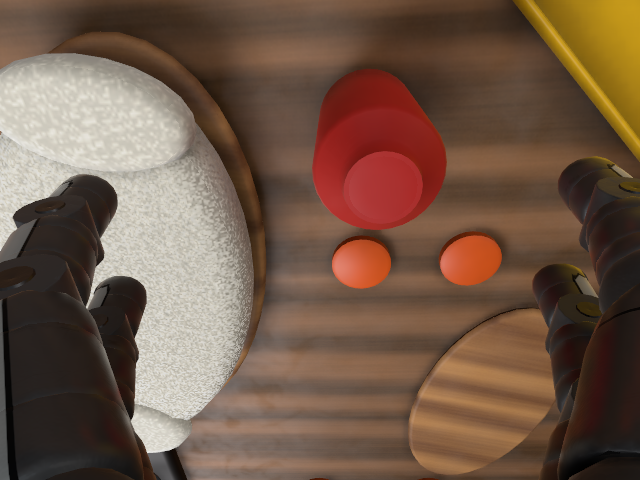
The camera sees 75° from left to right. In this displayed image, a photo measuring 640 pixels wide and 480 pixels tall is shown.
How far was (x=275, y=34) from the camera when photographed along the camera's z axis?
9.49 inches

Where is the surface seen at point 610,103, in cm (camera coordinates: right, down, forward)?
(16.1, -7.6, 23.3)

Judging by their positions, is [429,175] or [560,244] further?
[560,244]

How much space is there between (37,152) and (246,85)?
121mm

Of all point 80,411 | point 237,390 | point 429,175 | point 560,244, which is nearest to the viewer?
point 80,411

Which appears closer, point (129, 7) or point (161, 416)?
point (129, 7)

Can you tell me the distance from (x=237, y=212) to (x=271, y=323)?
0.124m

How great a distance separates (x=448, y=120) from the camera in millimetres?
262

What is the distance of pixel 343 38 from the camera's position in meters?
0.241

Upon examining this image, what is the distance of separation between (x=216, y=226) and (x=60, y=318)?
190 millimetres

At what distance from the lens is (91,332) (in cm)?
7.0

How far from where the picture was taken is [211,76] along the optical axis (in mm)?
254

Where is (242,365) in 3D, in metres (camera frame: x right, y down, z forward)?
(-0.070, 0.114, 0.380)

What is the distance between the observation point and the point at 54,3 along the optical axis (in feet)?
0.777

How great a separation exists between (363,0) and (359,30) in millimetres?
15

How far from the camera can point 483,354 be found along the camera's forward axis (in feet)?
1.155

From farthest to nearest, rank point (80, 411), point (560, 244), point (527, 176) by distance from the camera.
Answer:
1. point (560, 244)
2. point (527, 176)
3. point (80, 411)

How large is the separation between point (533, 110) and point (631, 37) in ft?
0.193

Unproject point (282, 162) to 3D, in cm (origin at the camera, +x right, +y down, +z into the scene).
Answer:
(-2.5, -5.2, 28.0)

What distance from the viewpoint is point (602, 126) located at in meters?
0.261

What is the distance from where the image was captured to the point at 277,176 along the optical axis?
0.937ft

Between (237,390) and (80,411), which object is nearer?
(80,411)

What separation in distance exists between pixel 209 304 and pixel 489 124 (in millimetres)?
215
